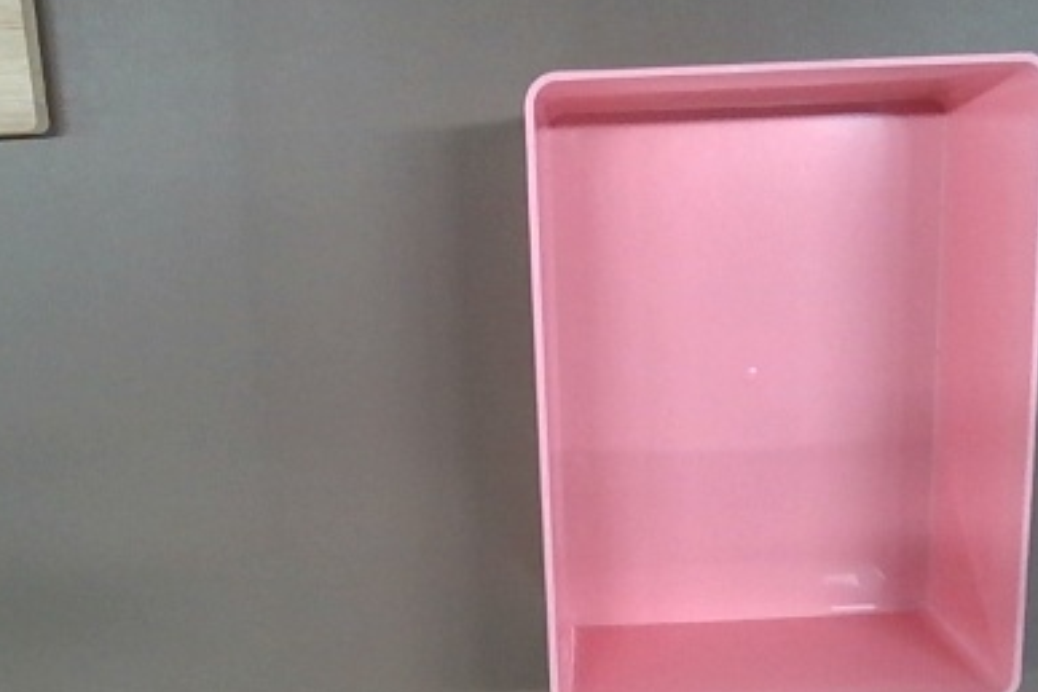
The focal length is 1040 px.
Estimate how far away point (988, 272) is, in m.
0.531
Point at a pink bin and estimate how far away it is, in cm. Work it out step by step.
Position in the image: (787, 253)
Edge pixels: (540, 399), (1036, 378)
Apparent size = sqrt((1036 - 540)**2 + (399 - 378)**2) = 496 px
Actual size ~ 25.8 cm
Distance = focal length * actual size / apparent size = 1040 * 25.8 / 496 = 54.1 cm
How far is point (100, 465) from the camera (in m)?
0.607
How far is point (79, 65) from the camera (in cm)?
56.1
